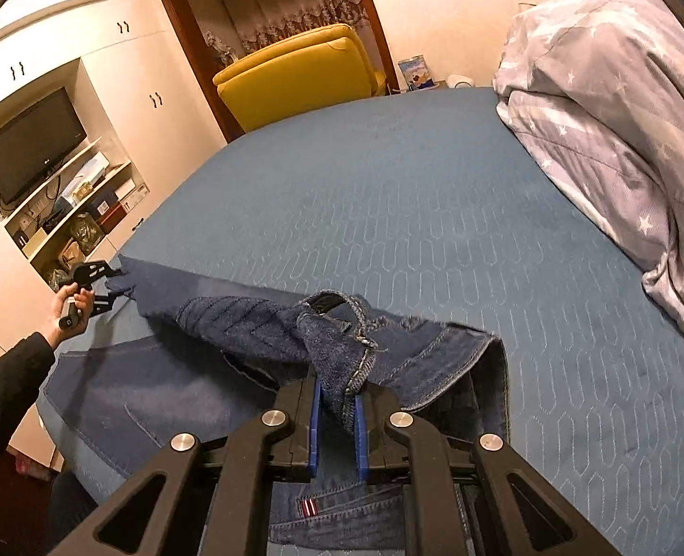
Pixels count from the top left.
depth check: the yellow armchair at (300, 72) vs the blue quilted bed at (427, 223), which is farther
yellow armchair
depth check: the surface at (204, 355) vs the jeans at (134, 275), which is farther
jeans at (134, 275)
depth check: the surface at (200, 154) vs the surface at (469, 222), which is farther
surface at (200, 154)
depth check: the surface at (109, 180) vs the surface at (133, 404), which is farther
surface at (109, 180)
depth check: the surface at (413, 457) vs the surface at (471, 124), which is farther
surface at (471, 124)
